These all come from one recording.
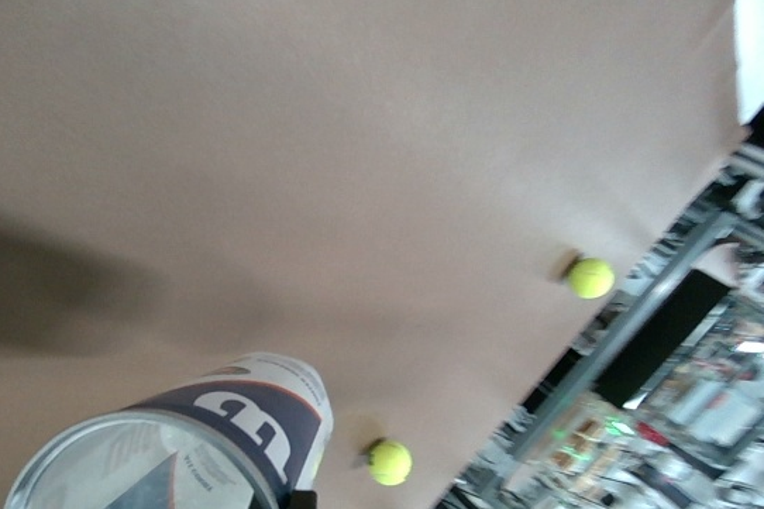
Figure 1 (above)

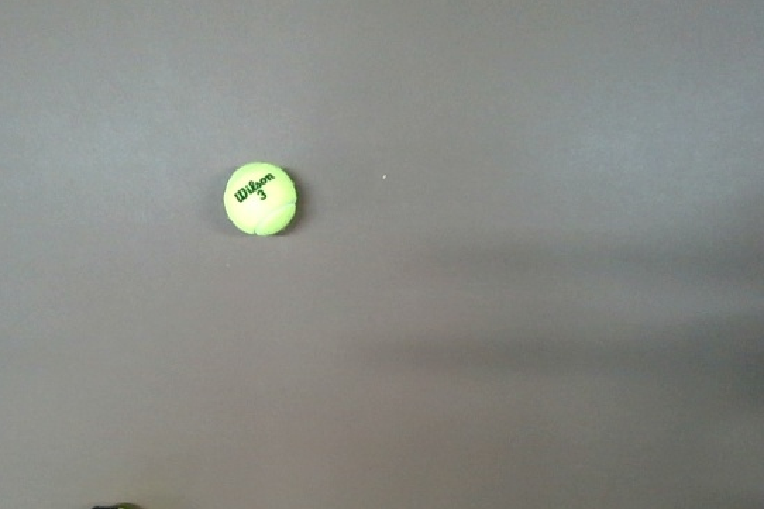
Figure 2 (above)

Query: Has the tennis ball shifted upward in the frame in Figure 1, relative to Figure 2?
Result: No
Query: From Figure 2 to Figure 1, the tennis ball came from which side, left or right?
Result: Left
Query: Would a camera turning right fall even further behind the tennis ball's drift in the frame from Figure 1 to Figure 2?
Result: Yes
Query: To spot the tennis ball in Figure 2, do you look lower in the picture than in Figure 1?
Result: No
